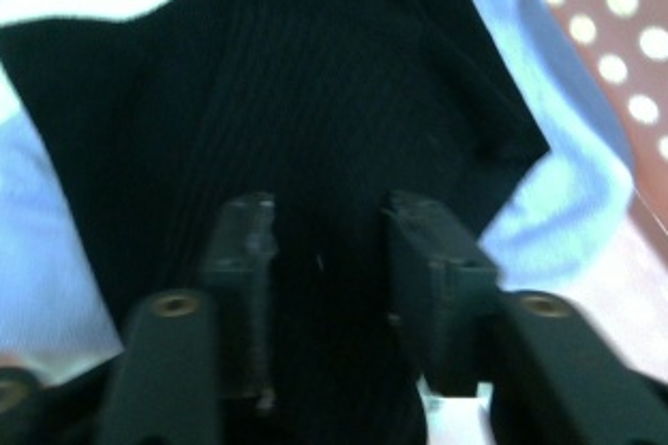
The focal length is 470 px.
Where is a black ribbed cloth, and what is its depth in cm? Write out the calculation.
Location: (309, 86)
Edge pixels: (101, 290), (521, 103)
Apparent size = √((521 - 101)² + (290 - 103)²) = 460 px
Physical size ≈ 12.5 cm
Distance from the camera = focal length · physical size / apparent size = 470 · 12.5 / 460 = 12.8 cm
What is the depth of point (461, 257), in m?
0.074
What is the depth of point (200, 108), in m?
0.122
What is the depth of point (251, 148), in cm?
11.9
